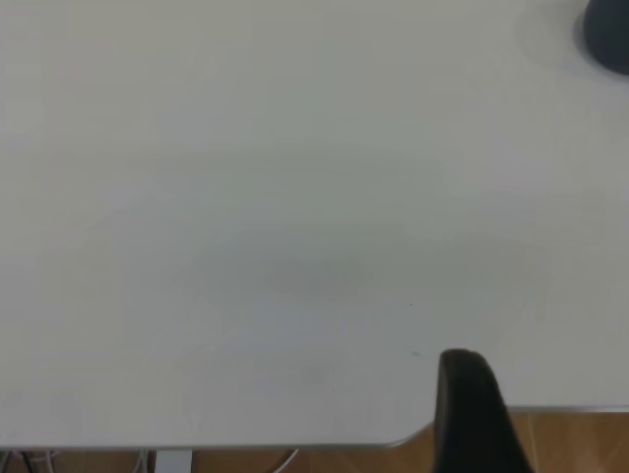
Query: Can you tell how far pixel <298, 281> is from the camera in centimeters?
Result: 49.4 centimetres
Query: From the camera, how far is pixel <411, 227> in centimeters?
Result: 51.4 centimetres
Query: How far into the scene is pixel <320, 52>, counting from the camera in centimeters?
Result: 58.5 centimetres
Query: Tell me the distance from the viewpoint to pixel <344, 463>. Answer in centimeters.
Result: 136.9 centimetres
